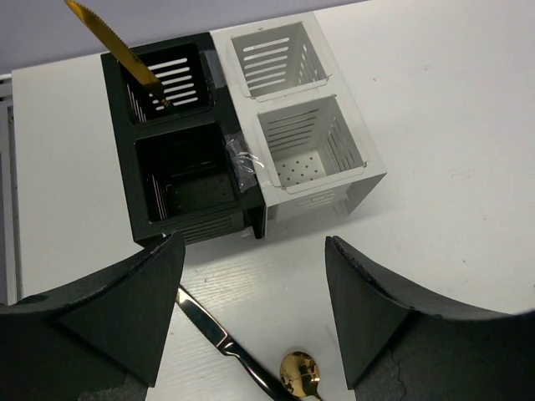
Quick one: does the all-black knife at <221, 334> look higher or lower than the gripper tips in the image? lower
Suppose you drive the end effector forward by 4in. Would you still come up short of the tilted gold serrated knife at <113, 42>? yes
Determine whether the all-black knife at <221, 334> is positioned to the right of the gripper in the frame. no
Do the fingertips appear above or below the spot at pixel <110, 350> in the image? above
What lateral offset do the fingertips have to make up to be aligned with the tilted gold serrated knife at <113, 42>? left: 5.0in
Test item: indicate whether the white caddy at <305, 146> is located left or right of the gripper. right
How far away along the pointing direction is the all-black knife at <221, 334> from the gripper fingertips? 1.2in
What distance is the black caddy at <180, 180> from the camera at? 14.7in
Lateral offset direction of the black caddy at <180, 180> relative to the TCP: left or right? left
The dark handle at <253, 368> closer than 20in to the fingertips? yes
